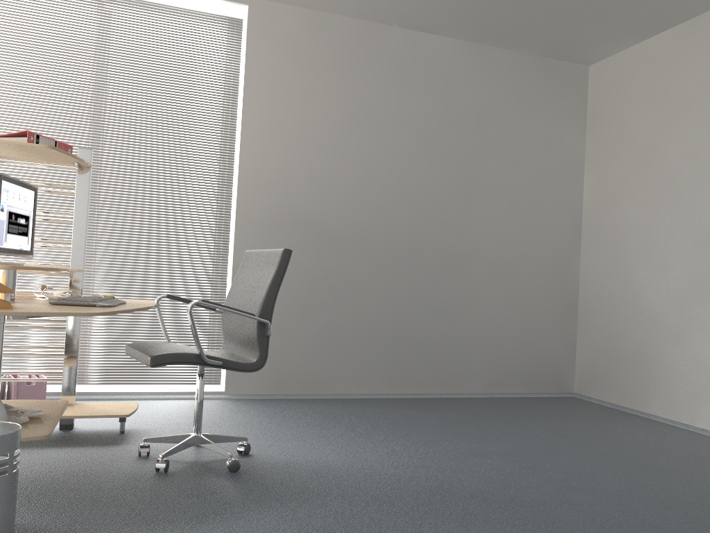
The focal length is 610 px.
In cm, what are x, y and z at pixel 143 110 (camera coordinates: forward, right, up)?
(441, -152, 112)

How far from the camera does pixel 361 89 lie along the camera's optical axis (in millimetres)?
4883

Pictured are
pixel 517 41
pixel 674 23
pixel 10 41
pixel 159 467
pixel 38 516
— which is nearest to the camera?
pixel 38 516

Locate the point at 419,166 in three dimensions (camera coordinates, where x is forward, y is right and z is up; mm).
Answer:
(5044, 532, 816)

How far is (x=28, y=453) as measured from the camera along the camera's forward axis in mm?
2930

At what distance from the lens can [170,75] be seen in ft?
14.7

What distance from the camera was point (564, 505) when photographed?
262 cm

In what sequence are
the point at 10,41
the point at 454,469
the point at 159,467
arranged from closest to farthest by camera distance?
the point at 159,467
the point at 454,469
the point at 10,41

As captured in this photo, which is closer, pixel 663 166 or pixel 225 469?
pixel 225 469

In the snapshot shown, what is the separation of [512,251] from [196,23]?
3.13m

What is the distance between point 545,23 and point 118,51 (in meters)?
3.20

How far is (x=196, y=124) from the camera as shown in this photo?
453 centimetres

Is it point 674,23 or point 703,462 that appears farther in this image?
point 674,23

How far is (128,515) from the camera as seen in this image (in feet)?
7.40

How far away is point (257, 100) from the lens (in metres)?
4.61

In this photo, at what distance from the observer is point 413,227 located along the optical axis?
5018 millimetres

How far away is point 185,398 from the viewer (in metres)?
4.40

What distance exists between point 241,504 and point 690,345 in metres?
3.47

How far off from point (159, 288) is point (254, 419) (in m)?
1.25

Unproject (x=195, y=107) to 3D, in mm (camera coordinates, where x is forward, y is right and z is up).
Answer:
(4538, -1174, 1174)

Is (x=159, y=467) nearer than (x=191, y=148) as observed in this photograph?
Yes

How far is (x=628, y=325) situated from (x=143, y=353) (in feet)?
12.6

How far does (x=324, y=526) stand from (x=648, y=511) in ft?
4.61
